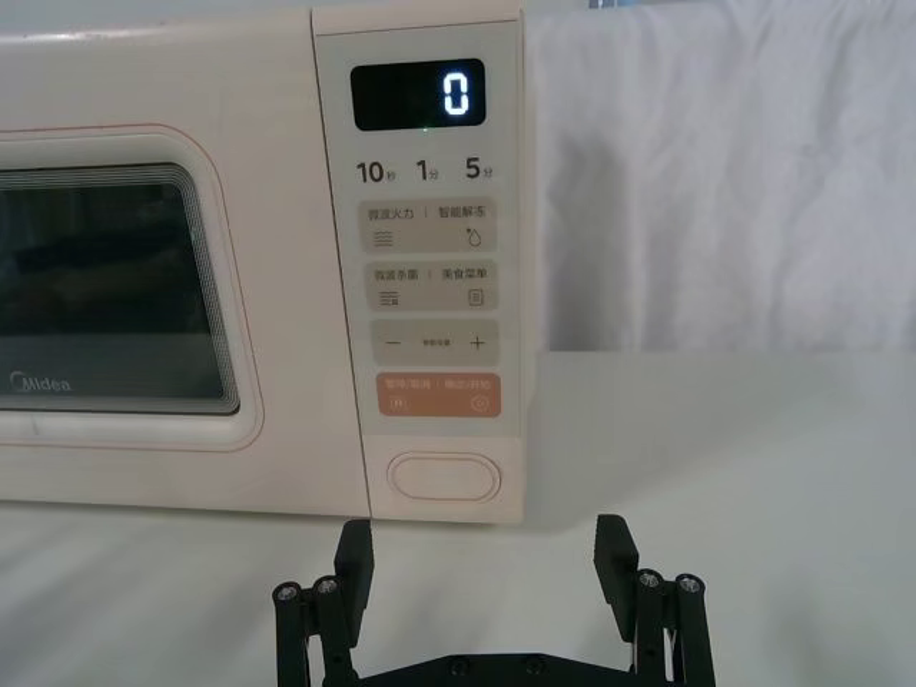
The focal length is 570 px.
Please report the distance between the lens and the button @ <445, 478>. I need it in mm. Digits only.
285
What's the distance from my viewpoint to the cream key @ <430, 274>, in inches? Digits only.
9.7
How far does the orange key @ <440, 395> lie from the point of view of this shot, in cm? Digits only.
26.7
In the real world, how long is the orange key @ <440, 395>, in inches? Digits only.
2.3
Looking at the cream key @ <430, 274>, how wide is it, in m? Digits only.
0.022
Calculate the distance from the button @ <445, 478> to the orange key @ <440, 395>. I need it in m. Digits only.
0.047
